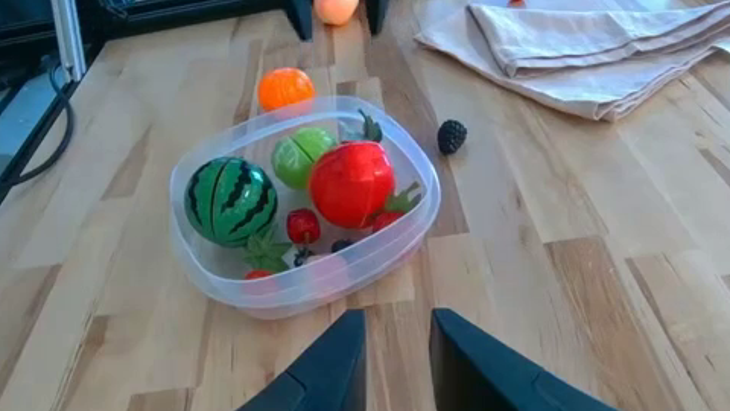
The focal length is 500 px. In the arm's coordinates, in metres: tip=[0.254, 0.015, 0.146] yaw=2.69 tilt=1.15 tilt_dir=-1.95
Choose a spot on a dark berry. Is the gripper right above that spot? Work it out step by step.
Dark berry: pixel (449, 137)
Spot straight below the gripper: below the image
Offset right in the image ≈ 0.039 m
Offset up in the image ≈ 0.267 m
Image right, in the arm's axes = (cos(yaw), sin(yaw)) = (cos(2.69), sin(2.69)) = (-0.900, 0.436)
Image up, in the arm's axes = (-sin(yaw), cos(yaw)) = (-0.436, -0.900)
Move = offset right × image right + offset up × image up = 0.039 × (-0.900, 0.436) + 0.267 × (-0.436, -0.900) = (-0.152, -0.223) m
Goal = tip + move = (0.254, 0.015) + (-0.152, -0.223) = (0.102, -0.208) m
Distance to move = √((-0.152)² + (-0.223)²) = 0.270 m
Lined up (within 0.02 m)? 0.270 ≥ 0.02, so no
